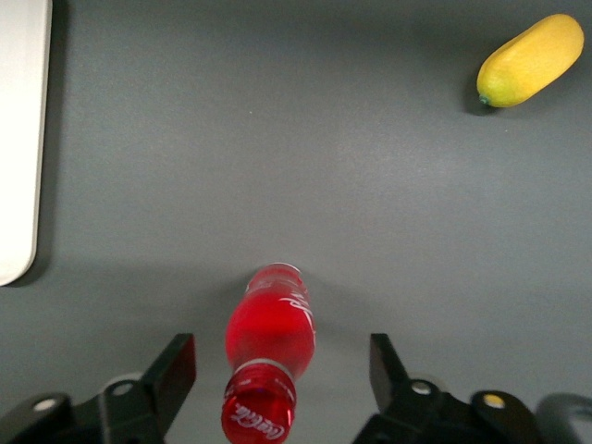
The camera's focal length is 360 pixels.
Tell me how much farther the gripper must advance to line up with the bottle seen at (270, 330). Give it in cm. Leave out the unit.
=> 2
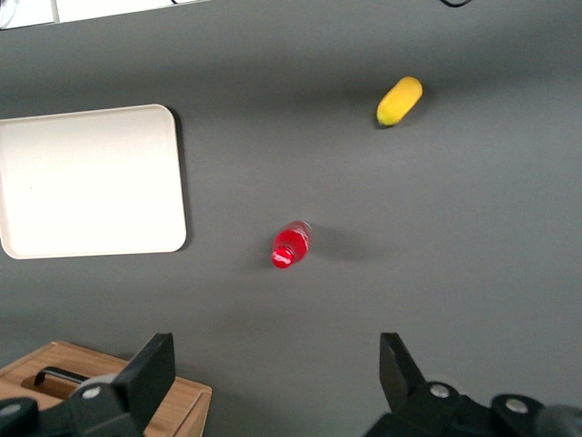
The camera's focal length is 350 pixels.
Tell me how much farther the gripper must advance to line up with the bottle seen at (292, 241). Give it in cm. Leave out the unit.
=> 34
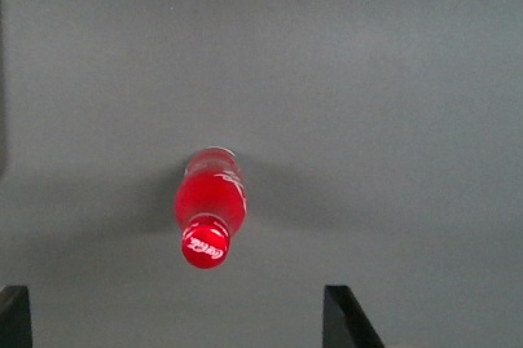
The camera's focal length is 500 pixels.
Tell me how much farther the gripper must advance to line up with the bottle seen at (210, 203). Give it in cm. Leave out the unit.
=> 16
